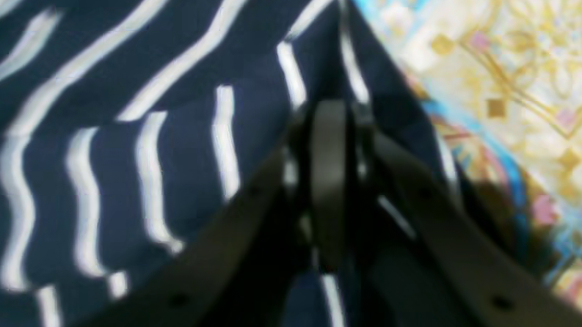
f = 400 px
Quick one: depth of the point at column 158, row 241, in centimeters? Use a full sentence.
As far as I can tell, the point at column 158, row 241 is 14.4 centimeters from the camera.
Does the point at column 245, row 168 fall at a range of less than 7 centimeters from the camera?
No.
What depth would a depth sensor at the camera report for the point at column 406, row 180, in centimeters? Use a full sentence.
Seen from the camera, the point at column 406, row 180 lies at a depth of 8.3 centimeters.
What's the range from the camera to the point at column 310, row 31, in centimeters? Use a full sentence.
The distance between the lens and the point at column 310, row 31 is 14.2 centimeters.
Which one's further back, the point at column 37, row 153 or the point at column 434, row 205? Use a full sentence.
Of the pair the point at column 37, row 153 and the point at column 434, row 205, the one farther out is the point at column 37, row 153.
